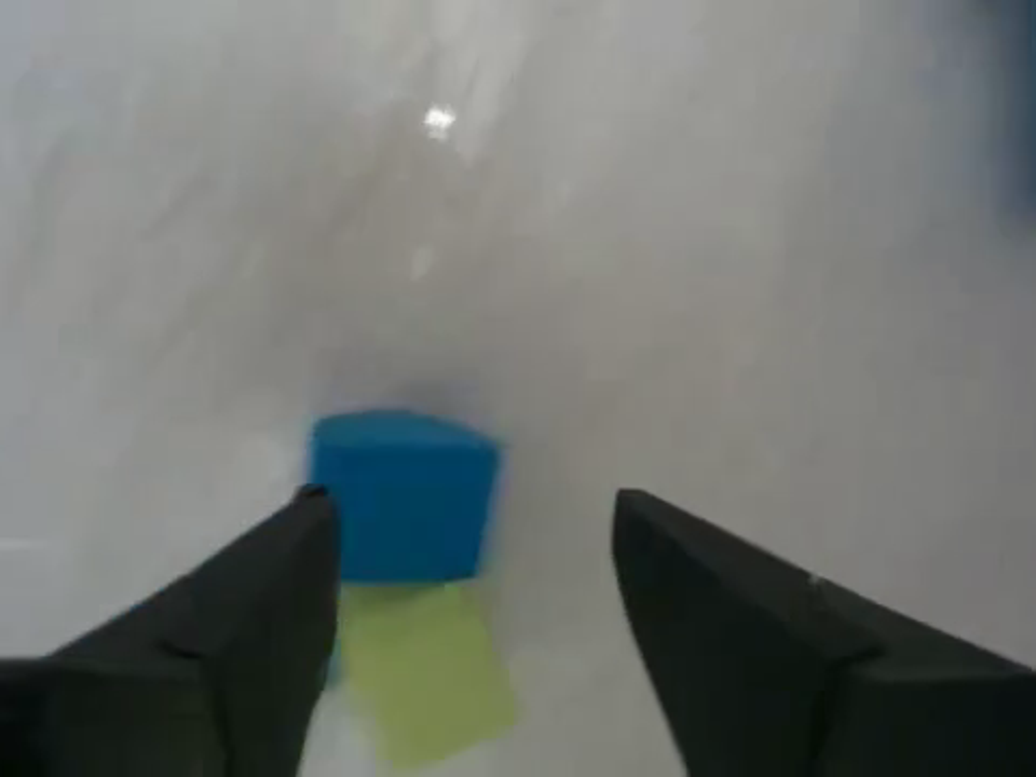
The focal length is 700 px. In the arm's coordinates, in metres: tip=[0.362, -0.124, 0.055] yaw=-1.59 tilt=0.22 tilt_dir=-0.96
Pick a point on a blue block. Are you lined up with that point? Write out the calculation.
Blue block: pixel (404, 497)
Spot straight below the gripper: (457, 483)
Offset right in the image: about -0.010 m
Offset up in the image: about -0.002 m
Image right, in the arm's axes = (cos(yaw), sin(yaw)) = (cos(-1.59), sin(-1.59)) = (-0.019, -1.000)
Image up, in the arm's axes = (-sin(yaw), cos(yaw)) = (1.000, -0.019)
Move = offset right * image right + offset up * image up = -0.010 * (-0.019, -1.000) + (-0.002) * (1.000, -0.019) = (-0.002, 0.010) m
Goal = tip + move = (0.362, -0.124) + (-0.002, 0.010) = (0.360, -0.114) m
Length of the move = sqrt((-0.002)^2 + 0.010^2) = 0.010 m
Lined up (within 0.02 m)? 0.010 < 0.02, so yes
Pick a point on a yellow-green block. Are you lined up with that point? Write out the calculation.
Yellow-green block: pixel (421, 672)
Spot straight below the gripper: (457, 483)
Offset right in the image: about -0.005 m
Offset up in the image: about -0.042 m
Image right, in the arm's axes = (cos(yaw), sin(yaw)) = (cos(-1.59), sin(-1.59)) = (-0.019, -1.000)
Image up, in the arm's axes = (-sin(yaw), cos(yaw)) = (1.000, -0.019)
Move = offset right * image right + offset up * image up = -0.005 * (-0.019, -1.000) + (-0.042) * (1.000, -0.019) = (-0.042, 0.006) m
Goal = tip + move = (0.362, -0.124) + (-0.042, 0.006) = (0.320, -0.118) m
Length of the move = sqrt((-0.042)^2 + 0.006^2) = 0.042 m
Lined up (within 0.02 m)? 0.042 >= 0.02, so no
